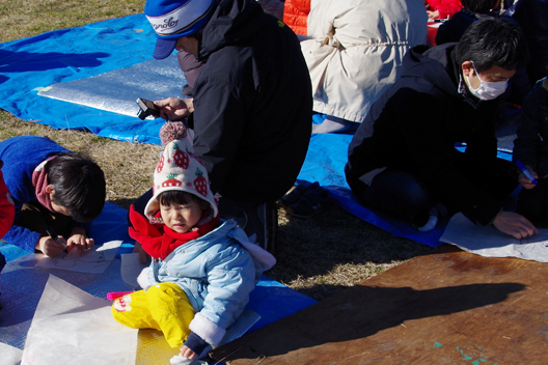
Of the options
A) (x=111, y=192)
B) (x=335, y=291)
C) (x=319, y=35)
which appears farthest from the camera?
(x=319, y=35)

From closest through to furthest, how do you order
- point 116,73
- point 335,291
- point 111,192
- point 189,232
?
point 189,232 < point 335,291 < point 111,192 < point 116,73

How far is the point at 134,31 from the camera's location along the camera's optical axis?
7161 mm

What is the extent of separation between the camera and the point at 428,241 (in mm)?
3584

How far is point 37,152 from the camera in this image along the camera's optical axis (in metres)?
3.28

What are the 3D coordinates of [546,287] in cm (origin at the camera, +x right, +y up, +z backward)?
(117, -46, -306)

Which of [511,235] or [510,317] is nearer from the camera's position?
[510,317]

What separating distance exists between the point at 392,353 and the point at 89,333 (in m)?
1.19

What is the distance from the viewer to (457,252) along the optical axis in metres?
3.41

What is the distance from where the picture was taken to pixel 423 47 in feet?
12.4

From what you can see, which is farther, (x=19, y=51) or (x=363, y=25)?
(x=19, y=51)

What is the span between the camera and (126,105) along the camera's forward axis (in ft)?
16.6

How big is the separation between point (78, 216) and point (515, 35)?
215 cm

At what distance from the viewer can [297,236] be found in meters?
3.65

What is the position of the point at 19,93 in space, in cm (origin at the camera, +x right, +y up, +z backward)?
(-211, 74, -547)

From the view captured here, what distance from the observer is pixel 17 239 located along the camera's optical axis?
3.27 meters

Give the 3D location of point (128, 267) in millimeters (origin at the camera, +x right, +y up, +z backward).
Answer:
(-694, -403, -3175)

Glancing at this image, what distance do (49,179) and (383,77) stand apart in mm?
2343

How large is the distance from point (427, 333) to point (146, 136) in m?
2.63

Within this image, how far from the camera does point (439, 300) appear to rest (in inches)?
117

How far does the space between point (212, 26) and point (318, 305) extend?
1307 mm

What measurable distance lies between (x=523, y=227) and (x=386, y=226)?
2.18 ft

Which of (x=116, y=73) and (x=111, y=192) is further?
(x=116, y=73)
